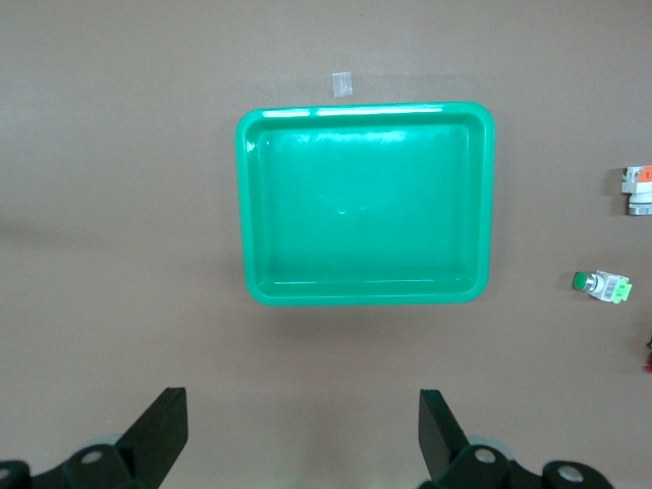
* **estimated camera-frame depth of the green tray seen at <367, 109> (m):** 0.51
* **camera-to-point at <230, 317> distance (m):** 0.60
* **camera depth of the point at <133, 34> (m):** 0.52
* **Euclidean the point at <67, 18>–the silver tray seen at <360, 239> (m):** can't see any silver tray
